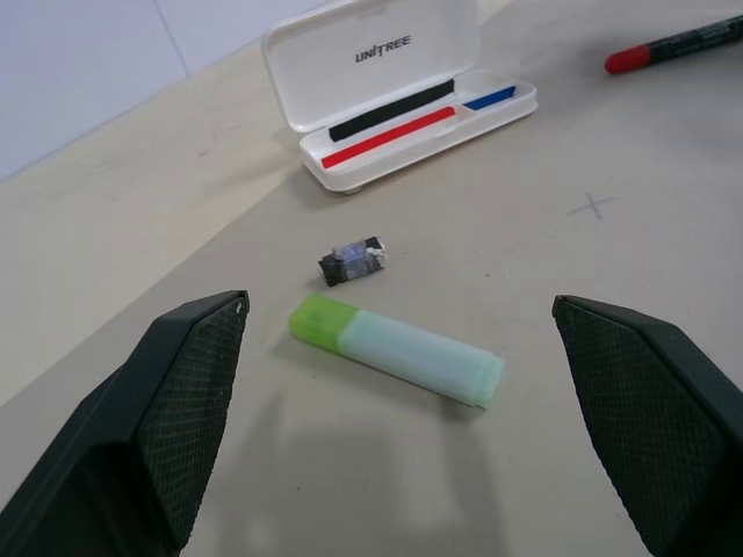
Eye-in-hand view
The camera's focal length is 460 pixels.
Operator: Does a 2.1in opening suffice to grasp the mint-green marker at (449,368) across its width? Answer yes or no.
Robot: yes
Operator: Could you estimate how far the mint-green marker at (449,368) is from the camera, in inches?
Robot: about 7in
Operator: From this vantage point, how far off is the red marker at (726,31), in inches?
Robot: about 14in
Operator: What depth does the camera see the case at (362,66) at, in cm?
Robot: about 34cm
